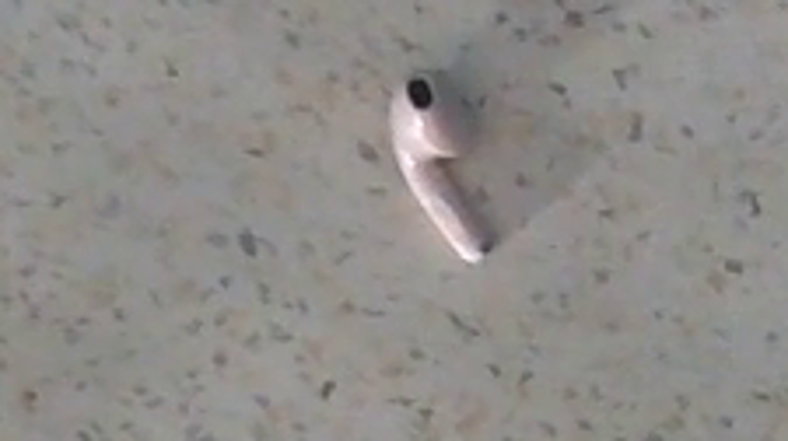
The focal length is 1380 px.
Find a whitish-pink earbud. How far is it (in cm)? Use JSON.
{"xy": [429, 131], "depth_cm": 22.5}
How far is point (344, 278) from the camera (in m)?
0.242
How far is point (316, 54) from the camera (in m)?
0.240
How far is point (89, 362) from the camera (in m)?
0.255
